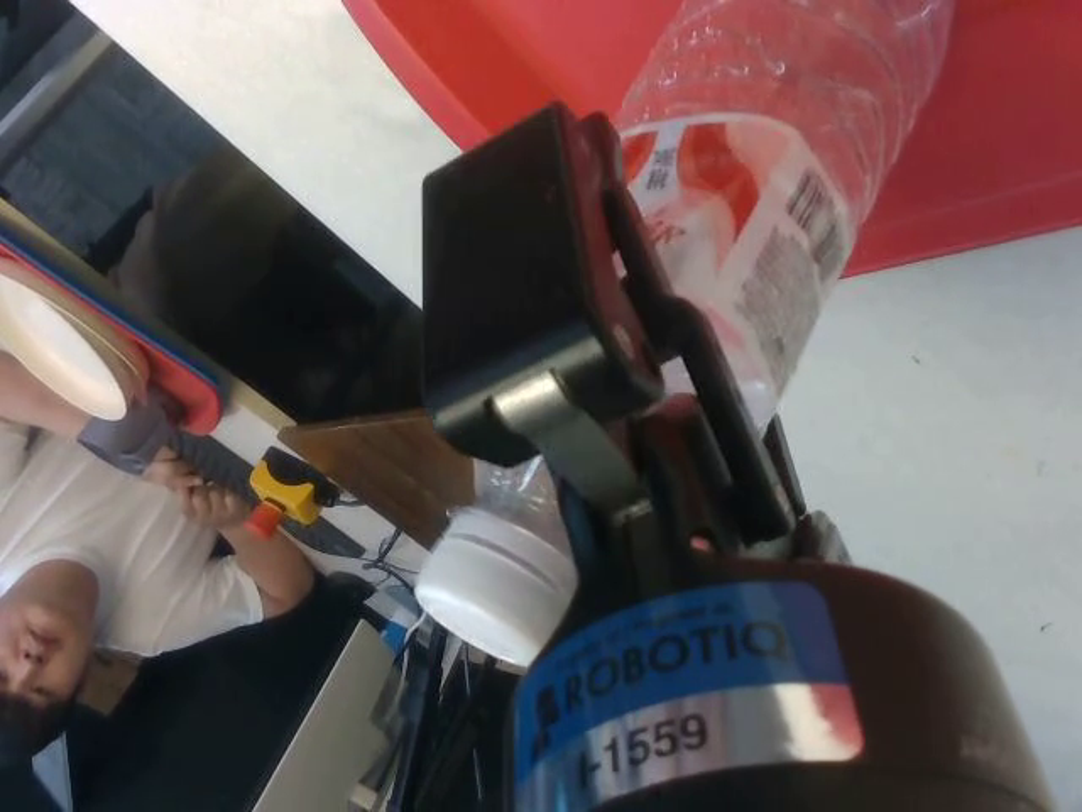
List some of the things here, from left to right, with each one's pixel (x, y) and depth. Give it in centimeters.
1. white bowl: [73, 352], 116.6 cm
2. red tray: [174, 367], 114.3 cm
3. brown wooden board: [398, 464], 104.2 cm
4. red tray: [994, 154], 33.9 cm

